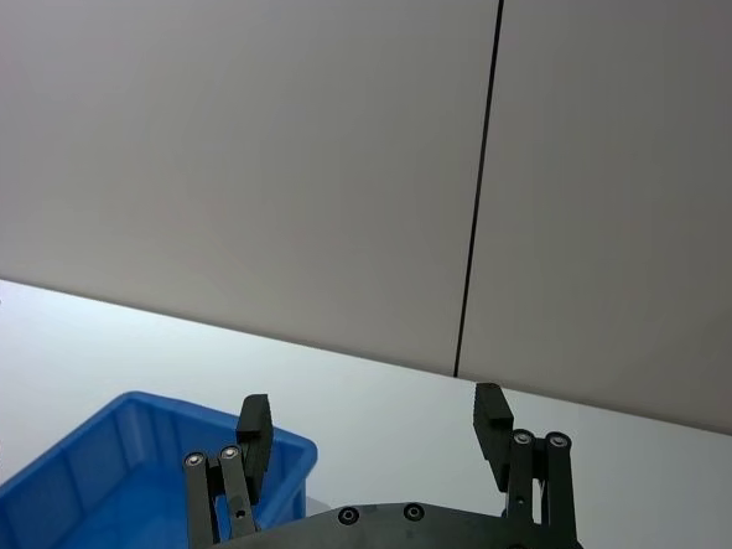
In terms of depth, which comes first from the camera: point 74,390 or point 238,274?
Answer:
Point 74,390
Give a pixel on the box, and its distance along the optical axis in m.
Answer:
89,480, 0.364m
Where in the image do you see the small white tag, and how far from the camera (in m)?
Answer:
No small white tag in view
